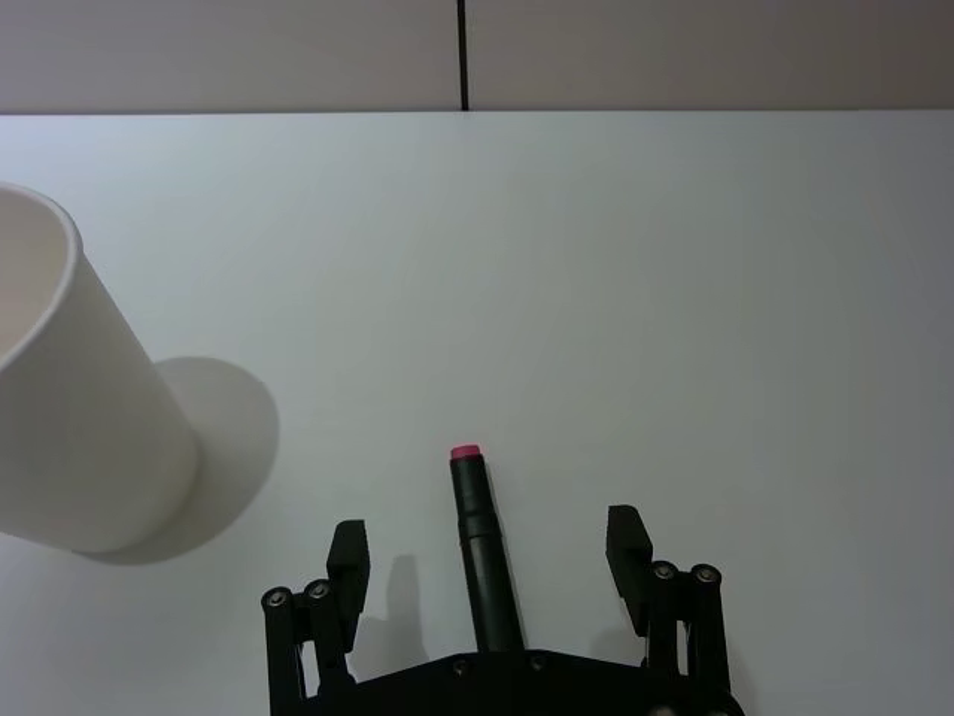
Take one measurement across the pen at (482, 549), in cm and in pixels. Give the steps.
True size ≈ 1.5 cm
Edges: (462, 553), (503, 545)
Apparent size = √((503 − 462)² + (553 − 545)²) = 42 px
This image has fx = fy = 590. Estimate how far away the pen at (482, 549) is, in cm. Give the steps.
Distance = focal length × true size ÷ apparent size = 590 × 1.5 ÷ 42 = 21.1 cm
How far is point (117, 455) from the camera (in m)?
0.19
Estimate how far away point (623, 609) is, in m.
0.22
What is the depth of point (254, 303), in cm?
29.6
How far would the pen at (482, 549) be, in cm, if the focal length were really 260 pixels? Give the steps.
Distance = focal length × true size ÷ apparent size = 260 × 1.5 ÷ 42 = 9.3 cm
